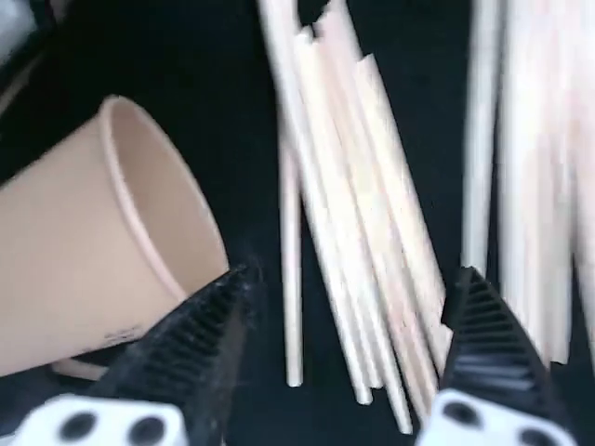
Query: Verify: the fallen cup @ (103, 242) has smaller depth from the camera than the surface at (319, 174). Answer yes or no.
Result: Yes
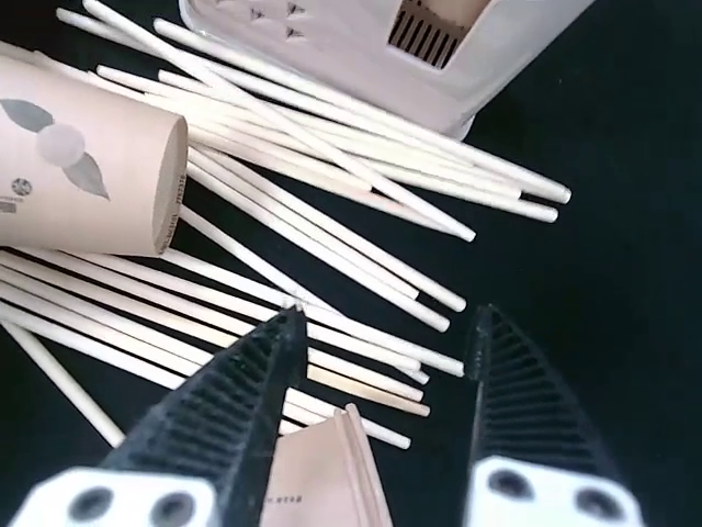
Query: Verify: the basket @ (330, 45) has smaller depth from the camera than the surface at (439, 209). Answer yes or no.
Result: Yes
